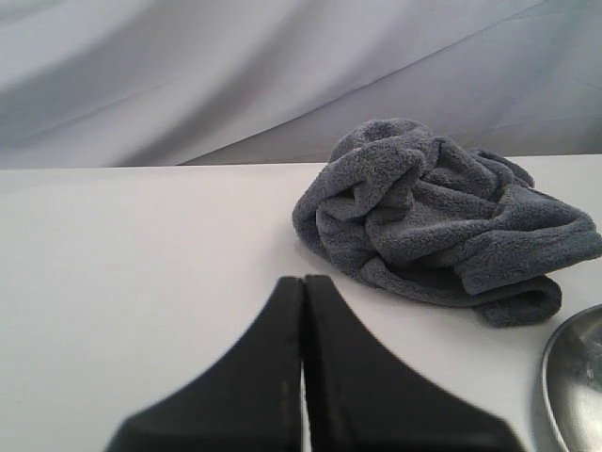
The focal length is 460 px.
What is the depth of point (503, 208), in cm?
40.4
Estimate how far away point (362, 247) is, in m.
0.434
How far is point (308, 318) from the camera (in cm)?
9.5
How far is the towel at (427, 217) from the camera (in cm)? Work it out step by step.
Real span ≈ 22.0 cm
Endpoints: (319, 174), (556, 270)
Span in pixels = √((556 − 319)² + (270 − 174)²) = 256 px
Depth = focal length × real span ÷ span in pixels = 460 × 22.0 ÷ 256 = 39.5 cm
